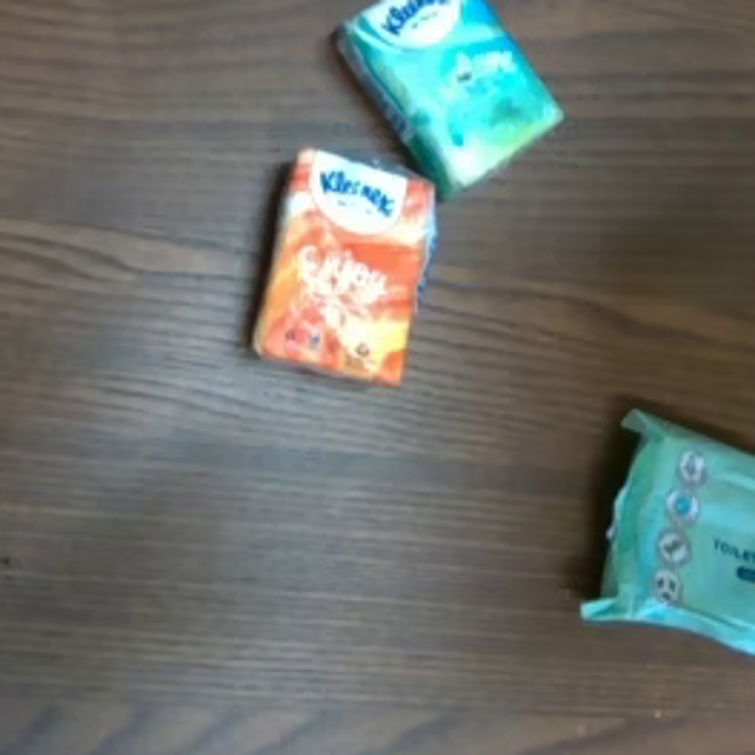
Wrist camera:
Lengthwise, the orange packet seen at (356, 233) comes in at around 7.1 cm.
To fit around the orange packet seen at (356, 233), the fingers should spread 5.0 cm.
